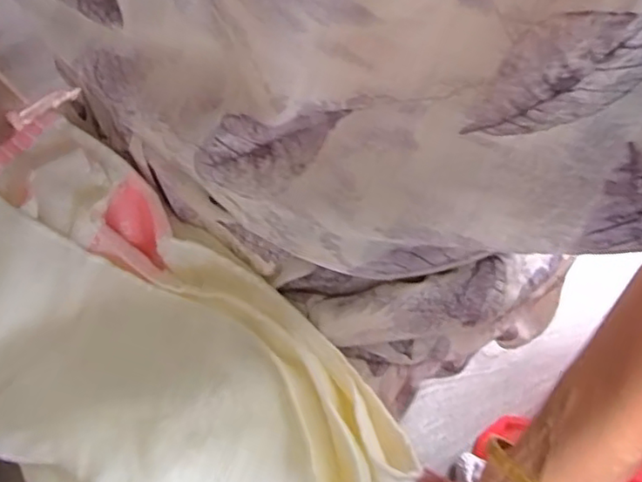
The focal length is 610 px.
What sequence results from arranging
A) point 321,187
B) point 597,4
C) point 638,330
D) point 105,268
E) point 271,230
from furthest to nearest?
point 105,268, point 638,330, point 271,230, point 321,187, point 597,4

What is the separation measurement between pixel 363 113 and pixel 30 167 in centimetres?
26.7

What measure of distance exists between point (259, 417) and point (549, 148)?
0.795 feet

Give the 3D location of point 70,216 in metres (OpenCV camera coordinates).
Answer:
(-0.152, -0.015, 0.368)

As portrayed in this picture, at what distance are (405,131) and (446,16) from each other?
0.041 metres

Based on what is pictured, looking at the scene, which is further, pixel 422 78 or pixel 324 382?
pixel 324 382

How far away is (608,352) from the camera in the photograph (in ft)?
1.076

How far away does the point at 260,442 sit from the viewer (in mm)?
354

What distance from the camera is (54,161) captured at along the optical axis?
36.9cm

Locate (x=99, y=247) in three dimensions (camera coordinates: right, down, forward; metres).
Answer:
(-0.138, 0.003, 0.380)

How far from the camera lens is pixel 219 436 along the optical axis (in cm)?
34.8

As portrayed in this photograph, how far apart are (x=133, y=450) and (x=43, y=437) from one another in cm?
5.0

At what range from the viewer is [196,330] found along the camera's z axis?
0.367m

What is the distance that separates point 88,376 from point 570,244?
28.5 centimetres

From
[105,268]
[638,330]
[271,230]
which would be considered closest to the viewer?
[271,230]

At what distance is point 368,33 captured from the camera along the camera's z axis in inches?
6.26

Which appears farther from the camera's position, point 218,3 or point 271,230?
point 271,230

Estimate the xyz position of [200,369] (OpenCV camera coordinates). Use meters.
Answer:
(-0.070, 0.073, 0.359)

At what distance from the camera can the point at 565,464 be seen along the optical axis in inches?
11.61

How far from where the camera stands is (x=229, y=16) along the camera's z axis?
172 millimetres

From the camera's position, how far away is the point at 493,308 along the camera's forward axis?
34.9 cm

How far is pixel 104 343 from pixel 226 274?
0.270 feet

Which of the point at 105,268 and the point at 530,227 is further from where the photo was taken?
the point at 105,268
